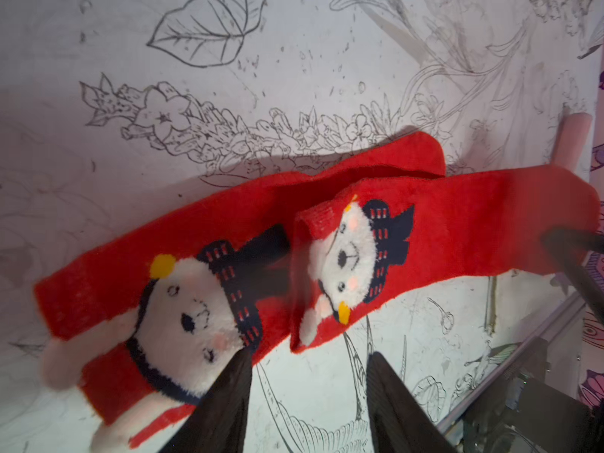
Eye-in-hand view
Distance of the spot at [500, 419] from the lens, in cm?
Approximately 29.7 cm

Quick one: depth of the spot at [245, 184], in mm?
Approximately 119 mm

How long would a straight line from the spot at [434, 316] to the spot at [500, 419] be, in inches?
Approximately 7.7 in

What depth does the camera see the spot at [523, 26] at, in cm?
Approximately 24.3 cm

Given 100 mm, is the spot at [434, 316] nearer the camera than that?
No

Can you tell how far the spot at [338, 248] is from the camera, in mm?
Approximately 142 mm

